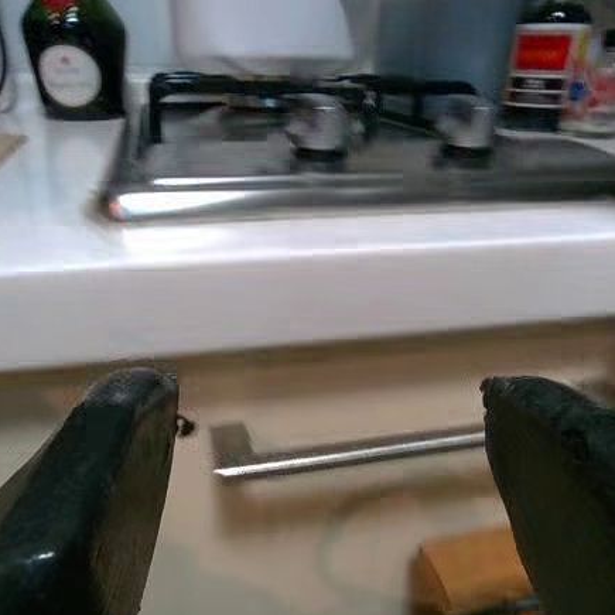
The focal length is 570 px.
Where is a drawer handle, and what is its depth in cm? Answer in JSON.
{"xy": [238, 463], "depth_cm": 22.7}
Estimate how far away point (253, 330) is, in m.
0.210
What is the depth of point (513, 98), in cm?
54.7
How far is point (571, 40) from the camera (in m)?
0.508
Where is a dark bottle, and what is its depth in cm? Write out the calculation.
Pixel: (74, 38)
Endpoints: (31, 60), (123, 60)
Apparent size = 123 - 31 = 92 px
Actual size ≈ 8.5 cm
Depth = focal length × actual size / apparent size = 570 × 8.5 / 92 = 52.7 cm
